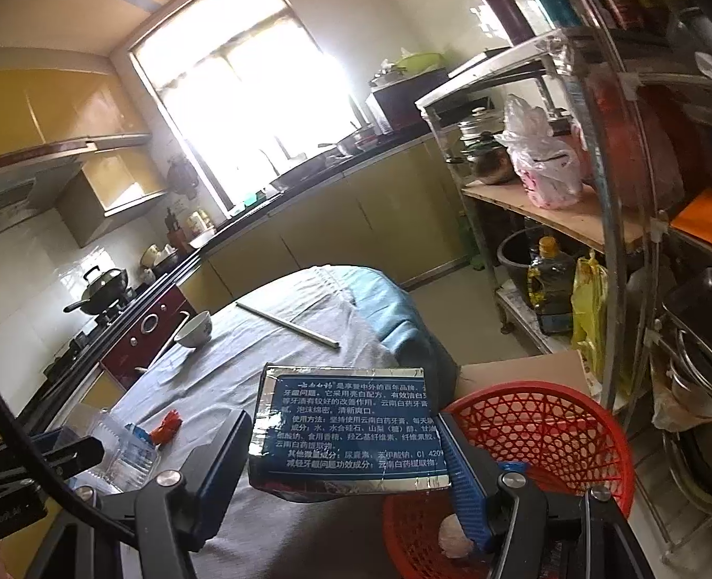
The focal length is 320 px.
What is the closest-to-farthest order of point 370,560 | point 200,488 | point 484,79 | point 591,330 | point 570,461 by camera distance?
point 200,488, point 370,560, point 570,461, point 484,79, point 591,330

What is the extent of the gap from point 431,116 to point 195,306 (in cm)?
124.9

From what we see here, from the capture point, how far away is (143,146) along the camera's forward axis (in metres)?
1.782

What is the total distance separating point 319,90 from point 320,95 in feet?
0.117

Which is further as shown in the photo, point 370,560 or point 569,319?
point 569,319

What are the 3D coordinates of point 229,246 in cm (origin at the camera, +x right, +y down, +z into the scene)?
(-66.6, -24.1, 161.4)

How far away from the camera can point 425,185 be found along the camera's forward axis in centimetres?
150.5

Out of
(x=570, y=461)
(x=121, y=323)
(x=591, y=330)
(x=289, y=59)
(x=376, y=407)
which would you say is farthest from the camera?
(x=289, y=59)

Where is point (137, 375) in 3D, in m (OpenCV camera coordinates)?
(-0.732, 0.270, 0.870)

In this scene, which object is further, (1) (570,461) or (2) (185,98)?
(2) (185,98)

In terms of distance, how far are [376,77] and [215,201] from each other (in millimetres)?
1329

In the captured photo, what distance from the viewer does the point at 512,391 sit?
0.309 m

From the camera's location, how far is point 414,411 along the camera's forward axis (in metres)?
0.107

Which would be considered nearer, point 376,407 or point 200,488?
point 200,488

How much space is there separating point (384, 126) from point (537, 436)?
68.09 inches

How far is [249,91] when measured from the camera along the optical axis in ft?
5.915

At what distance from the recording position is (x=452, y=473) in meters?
0.086

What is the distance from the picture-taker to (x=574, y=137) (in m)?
0.427

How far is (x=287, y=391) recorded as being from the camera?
113 mm

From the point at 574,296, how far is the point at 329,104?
6.351 ft

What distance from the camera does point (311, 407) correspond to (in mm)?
107

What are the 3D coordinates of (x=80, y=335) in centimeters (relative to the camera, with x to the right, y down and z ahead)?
(-107.1, 14.2, 90.6)

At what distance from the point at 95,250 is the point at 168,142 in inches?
36.16
